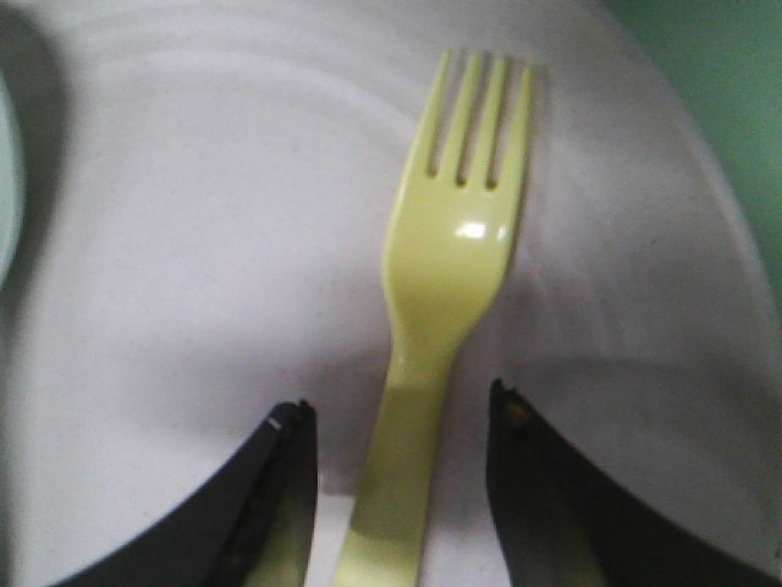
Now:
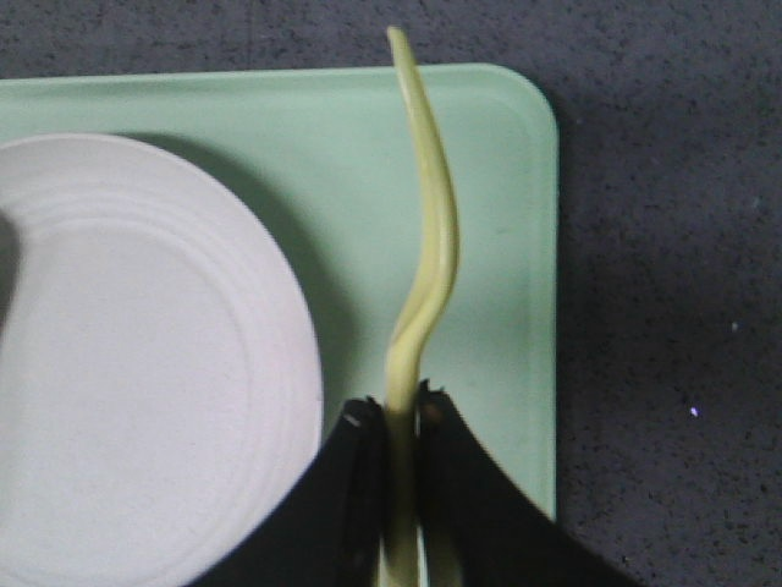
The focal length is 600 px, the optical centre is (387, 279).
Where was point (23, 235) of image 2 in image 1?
[67, 75]
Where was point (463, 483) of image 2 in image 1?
on the gripper
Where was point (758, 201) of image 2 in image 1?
out of view
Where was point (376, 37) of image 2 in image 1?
out of view
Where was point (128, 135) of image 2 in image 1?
out of view
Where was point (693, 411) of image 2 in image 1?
out of view
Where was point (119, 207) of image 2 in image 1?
[270, 32]
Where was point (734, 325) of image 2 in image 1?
out of view
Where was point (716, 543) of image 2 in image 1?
out of view
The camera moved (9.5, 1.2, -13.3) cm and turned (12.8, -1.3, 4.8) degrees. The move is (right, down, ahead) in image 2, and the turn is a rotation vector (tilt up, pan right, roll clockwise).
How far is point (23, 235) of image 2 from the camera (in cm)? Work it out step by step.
Same point in image 1: (67, 75)
Lens distortion: small
Without the rotation = (67, 75) rotated by (-12.8, 1.3, -4.8) degrees = (88, 242)
Shift in x = 88 − 23 = 65 px
Pixels from centre = 88 − 387 = -299 px
Depth = (focal length × move right − pixels from centre × move ahead) ÷ shift = (600 × 9.5 − (-299) × (-13.3)) ÷ 65 = (5700 − 3976.7) ÷ 65 = 1723.3 ÷ 65 = 26.5 cm
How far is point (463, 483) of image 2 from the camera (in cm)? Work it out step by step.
Same point in image 1: it moves with the camera, so can't triangulate
Depth ≈ 8.2 cm
